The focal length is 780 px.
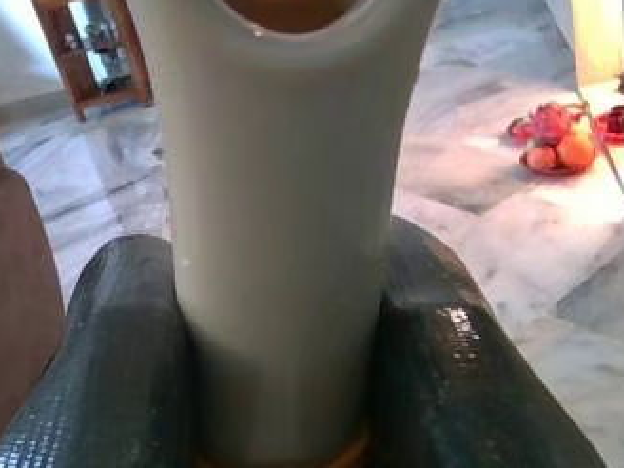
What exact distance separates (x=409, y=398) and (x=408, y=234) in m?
0.028

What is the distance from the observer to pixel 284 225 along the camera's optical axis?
0.066 meters

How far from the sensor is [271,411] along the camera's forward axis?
75 mm

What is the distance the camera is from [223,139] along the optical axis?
6.3 centimetres

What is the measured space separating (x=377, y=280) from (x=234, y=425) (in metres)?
0.020

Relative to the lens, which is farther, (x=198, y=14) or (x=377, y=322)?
(x=377, y=322)

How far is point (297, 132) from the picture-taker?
0.203ft

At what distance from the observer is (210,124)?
0.062m

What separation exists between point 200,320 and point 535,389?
0.030m

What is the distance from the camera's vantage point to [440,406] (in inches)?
2.59

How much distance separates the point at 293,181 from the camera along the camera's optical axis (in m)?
0.064

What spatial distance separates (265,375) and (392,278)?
0.057ft

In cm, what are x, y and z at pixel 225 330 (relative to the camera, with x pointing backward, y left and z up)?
(-7.1, 0.8, -0.9)

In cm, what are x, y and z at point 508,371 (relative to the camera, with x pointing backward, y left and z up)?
(-7.1, -1.7, -1.2)

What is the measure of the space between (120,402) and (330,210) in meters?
0.023

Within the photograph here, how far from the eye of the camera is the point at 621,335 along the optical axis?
1.288 m

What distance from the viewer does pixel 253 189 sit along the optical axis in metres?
0.064

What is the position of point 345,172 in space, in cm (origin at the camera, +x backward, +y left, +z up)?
(-6.5, -0.3, 0.5)
